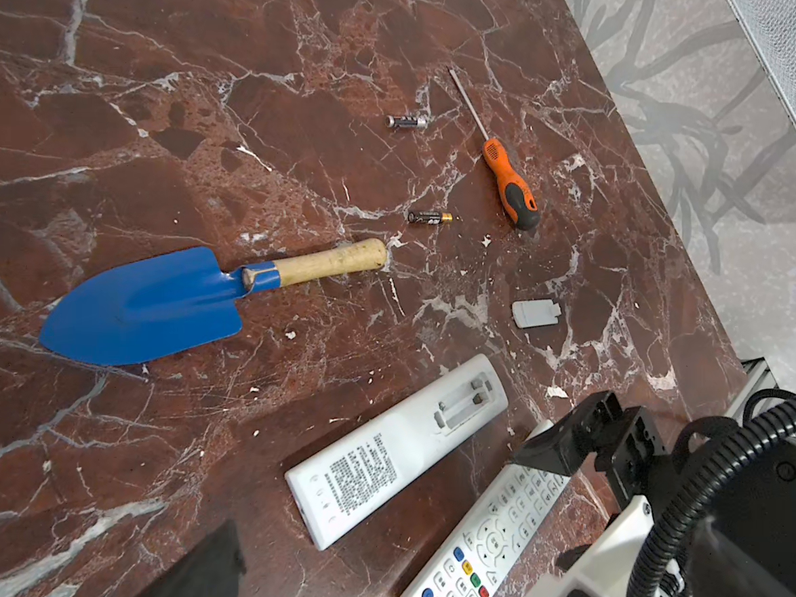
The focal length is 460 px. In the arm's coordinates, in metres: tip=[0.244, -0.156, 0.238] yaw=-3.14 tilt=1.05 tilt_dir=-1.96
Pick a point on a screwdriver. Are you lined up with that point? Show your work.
Screwdriver: pixel (514, 192)
Going straight down, the gripper lands at: (236, 550)
Error right in the image ≈ 0.201 m
Error up in the image ≈ 0.311 m
Image right, in the arm's axes = (cos(yaw), sin(yaw)) = (cos(-3.14), sin(-3.14)) = (-1.000, -0.002)
Image up, in the arm's axes = (-sin(yaw), cos(yaw)) = (0.002, -1.000)
Move = error right · image right + error up · image up = 0.201 · (-1.000, -0.002) + 0.311 · (0.002, -1.000) = (-0.200, -0.311) m
Goal = tip + move = (0.244, -0.156) + (-0.200, -0.311) = (0.044, -0.467) m
Length of the move = √((-0.200)² + (-0.311)²) = 0.370 m
Lined up (within 0.02 m)? 0.370 ≥ 0.02, so no
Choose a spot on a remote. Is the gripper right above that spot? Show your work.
Remote: pixel (351, 477)
Going straight down, the gripper lands at: (236, 550)
Error right in the image ≈ 0.058 m
Error up in the image ≈ 0.039 m
Image right, in the arm's axes = (cos(yaw), sin(yaw)) = (cos(-3.14), sin(-3.14)) = (-1.000, -0.002)
Image up, in the arm's axes = (-sin(yaw), cos(yaw)) = (0.002, -1.000)
Move = error right · image right + error up · image up = 0.058 · (-1.000, -0.002) + 0.039 · (0.002, -1.000) = (-0.058, -0.039) m
Goal = tip + move = (0.244, -0.156) + (-0.058, -0.039) = (0.186, -0.195) m
Length of the move = √((-0.058)² + (-0.039)²) = 0.070 m
Lined up (within 0.02 m)? 0.070 ≥ 0.02, so no
